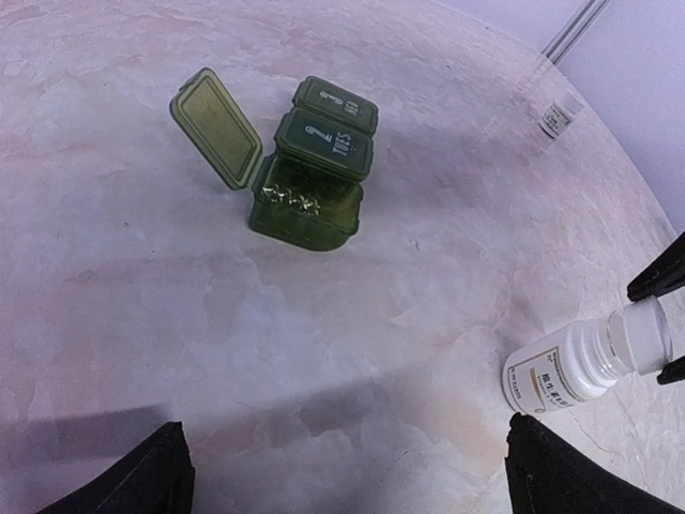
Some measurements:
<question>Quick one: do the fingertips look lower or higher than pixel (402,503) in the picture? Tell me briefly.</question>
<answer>The fingertips are higher in the picture.</answer>
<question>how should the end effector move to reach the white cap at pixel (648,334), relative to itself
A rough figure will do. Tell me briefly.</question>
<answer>Should be 103 millimetres right, 20 millimetres up and 14 millimetres forward.</answer>
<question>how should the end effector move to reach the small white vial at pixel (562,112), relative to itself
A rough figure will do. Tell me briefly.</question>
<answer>Should be 218 millimetres right, 78 millimetres up and 282 millimetres forward.</answer>
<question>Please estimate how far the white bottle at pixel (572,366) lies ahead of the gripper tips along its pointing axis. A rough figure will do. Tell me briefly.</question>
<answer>It's 27 millimetres.</answer>
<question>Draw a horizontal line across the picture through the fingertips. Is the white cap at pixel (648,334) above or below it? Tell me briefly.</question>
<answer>The white cap at pixel (648,334) appears above the fingertips in the picture.</answer>
